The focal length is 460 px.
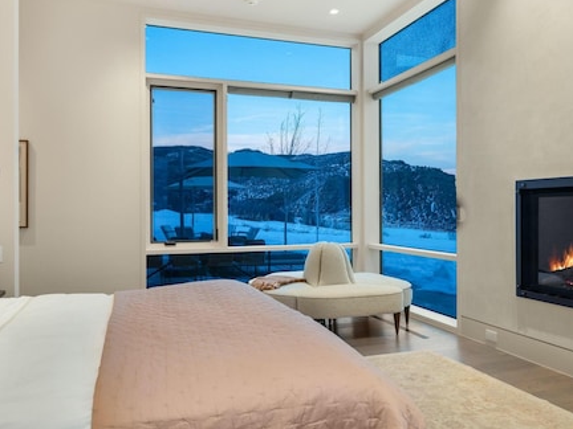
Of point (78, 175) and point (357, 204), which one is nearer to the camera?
point (78, 175)

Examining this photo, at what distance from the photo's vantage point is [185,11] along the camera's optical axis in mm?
4814

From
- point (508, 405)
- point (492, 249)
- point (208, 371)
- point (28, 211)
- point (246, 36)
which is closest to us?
point (208, 371)

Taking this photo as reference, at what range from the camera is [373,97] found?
5.59 meters

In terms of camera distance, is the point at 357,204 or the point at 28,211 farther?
the point at 357,204

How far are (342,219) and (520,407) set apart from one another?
3.38 meters

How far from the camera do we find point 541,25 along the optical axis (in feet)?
10.7

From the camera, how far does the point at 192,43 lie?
5.08 m

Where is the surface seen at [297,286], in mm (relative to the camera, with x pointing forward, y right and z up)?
(4078, 96, -636)

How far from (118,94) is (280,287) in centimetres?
258

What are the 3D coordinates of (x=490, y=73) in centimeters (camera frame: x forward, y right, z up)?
(370, 162, 113)

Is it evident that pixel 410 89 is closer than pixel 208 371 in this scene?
No

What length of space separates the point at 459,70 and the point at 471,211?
4.03 ft

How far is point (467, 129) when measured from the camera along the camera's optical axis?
155 inches

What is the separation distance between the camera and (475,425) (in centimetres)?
234

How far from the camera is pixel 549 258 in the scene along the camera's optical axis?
327 centimetres

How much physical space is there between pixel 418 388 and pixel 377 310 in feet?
3.75

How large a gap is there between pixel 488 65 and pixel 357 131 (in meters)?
2.13

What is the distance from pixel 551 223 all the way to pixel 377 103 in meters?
2.85

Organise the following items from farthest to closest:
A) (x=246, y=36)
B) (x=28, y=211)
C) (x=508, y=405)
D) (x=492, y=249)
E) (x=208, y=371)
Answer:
(x=246, y=36)
(x=28, y=211)
(x=492, y=249)
(x=508, y=405)
(x=208, y=371)

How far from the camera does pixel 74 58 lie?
450 centimetres

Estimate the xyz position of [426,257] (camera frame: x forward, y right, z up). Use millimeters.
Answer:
(4802, 1440, -442)

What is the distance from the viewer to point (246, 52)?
530cm
